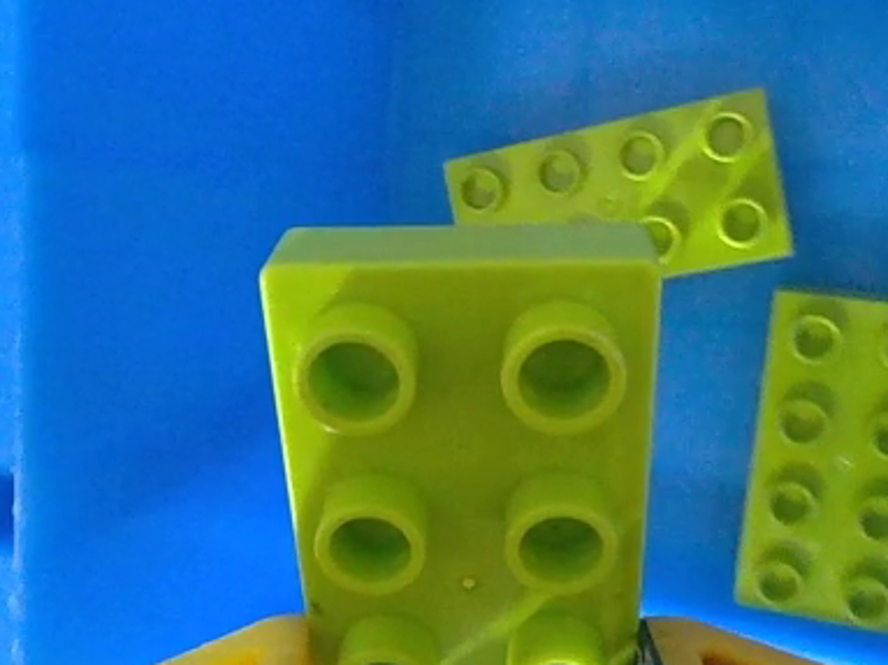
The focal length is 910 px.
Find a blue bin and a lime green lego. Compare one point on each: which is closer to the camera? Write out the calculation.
Blue bin: at (202, 12), depth ≈ 13.8 cm
Lime green lego: at (464, 369), depth ≈ 7.3 cm
Depths: 7.3 < 13.8
Answer: lime green lego
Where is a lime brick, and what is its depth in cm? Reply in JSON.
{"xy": [692, 172], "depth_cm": 17.2}
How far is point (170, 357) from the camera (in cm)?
14.2
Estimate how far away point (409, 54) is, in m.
0.20
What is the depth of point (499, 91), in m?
0.20
